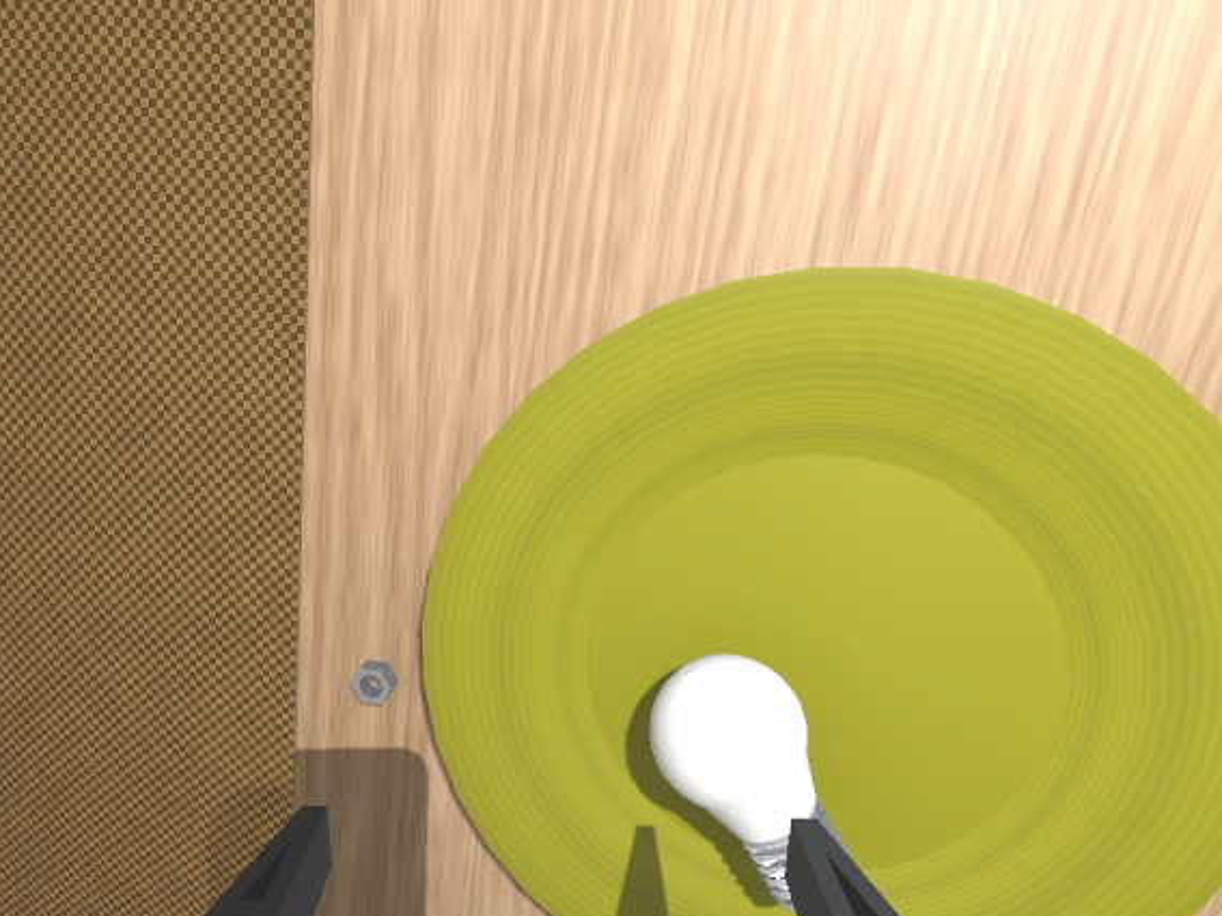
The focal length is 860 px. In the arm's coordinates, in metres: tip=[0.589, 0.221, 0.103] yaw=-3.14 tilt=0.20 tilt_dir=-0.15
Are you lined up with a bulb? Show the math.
Bulb: pixel (740, 755)
Spot straight below the gripper: (631, 609)
Error right in the image ≈ 0.034 m
Error up in the image ≈ -0.020 m
Image right, in the arm's axes = (cos(yaw), sin(yaw)) = (cos(-3.14), sin(-3.14)) = (-1.000, -0.002)
Image up, in the arm's axes = (-sin(yaw), cos(yaw)) = (0.002, -1.000)
Move = error right · image right + error up · image up = 0.034 · (-1.000, -0.002) + (-0.020) · (0.002, -1.000) = (-0.034, 0.020) m
Goal = tip + move = (0.589, 0.221) + (-0.034, 0.020) = (0.555, 0.241) m
Distance to move = √((-0.034)² + 0.020²) = 0.039 m
Lined up (within 0.02 m)? 0.039 ≥ 0.02, so no
